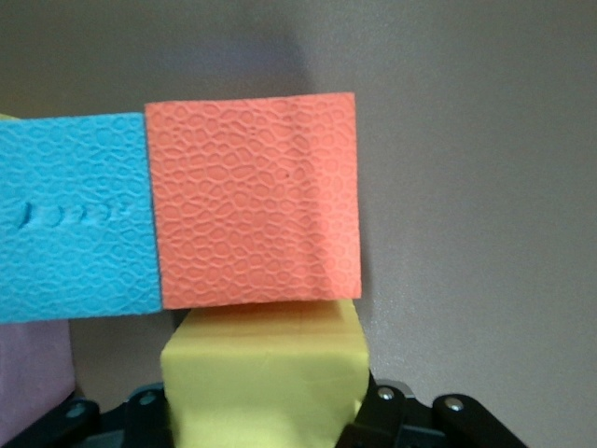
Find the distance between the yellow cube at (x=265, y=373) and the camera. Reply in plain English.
The depth of the yellow cube at (x=265, y=373) is 11 cm.
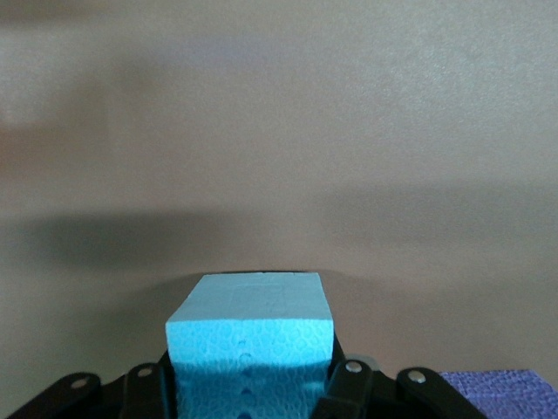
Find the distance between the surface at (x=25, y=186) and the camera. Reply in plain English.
The depth of the surface at (x=25, y=186) is 19 cm.
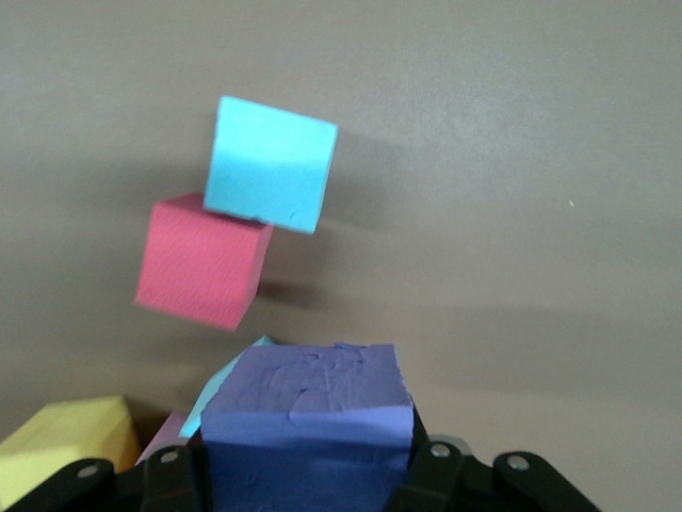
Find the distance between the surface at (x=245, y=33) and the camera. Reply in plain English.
The depth of the surface at (x=245, y=33) is 25 cm.
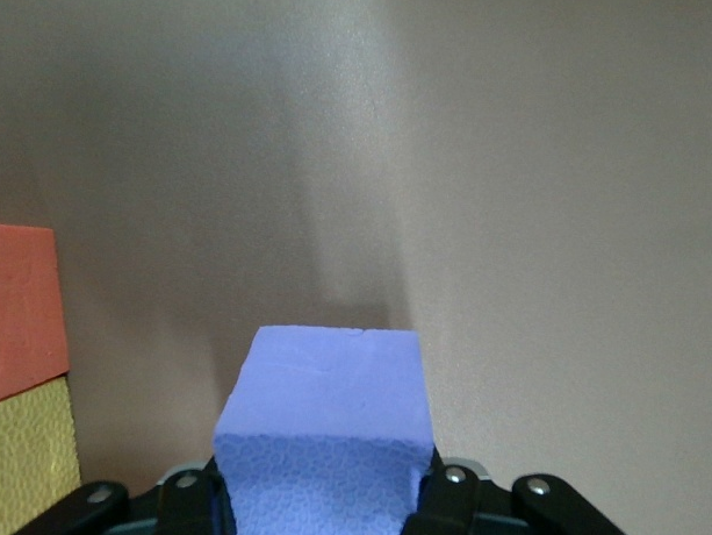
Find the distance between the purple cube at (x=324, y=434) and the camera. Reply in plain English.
The depth of the purple cube at (x=324, y=434) is 11 cm.
